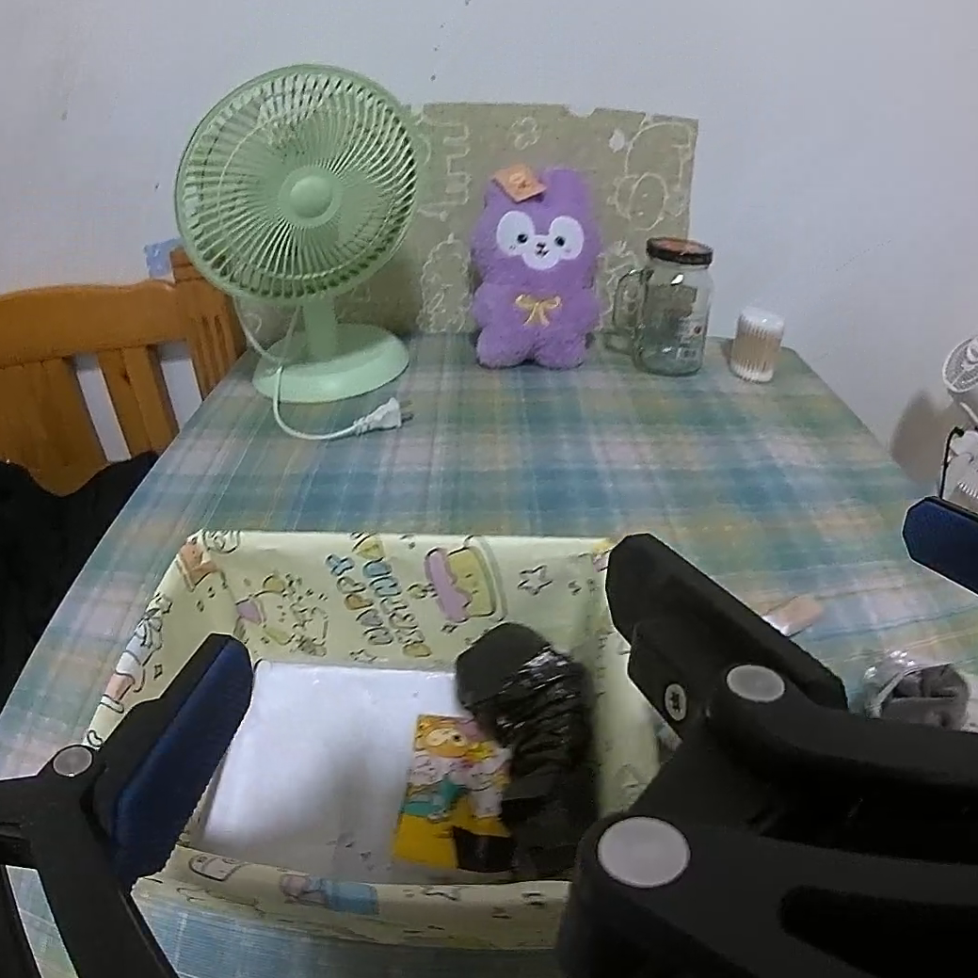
Question: Where should a robot be, left or right of the green fan, to pull it away from the side edge of the picture it's nearest?
Answer: right

Question: Which way should I push the green fan to get it closer to the purple plush: right or left, from the camera's view?
Answer: right

